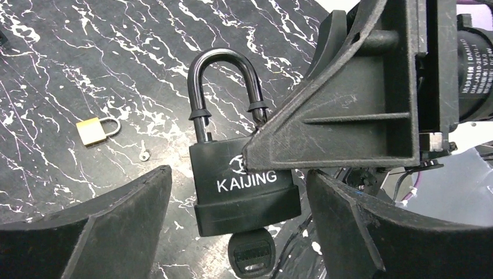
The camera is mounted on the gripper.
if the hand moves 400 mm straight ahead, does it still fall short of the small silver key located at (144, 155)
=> No
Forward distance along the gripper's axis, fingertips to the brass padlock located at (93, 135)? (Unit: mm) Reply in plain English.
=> 162 mm more.
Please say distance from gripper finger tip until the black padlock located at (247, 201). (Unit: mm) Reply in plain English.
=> About 28 mm from the black padlock located at (247, 201).
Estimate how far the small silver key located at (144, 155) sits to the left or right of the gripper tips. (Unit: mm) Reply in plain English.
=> Close to 150 mm to the left.
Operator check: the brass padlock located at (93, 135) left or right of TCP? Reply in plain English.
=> Left for the brass padlock located at (93, 135).
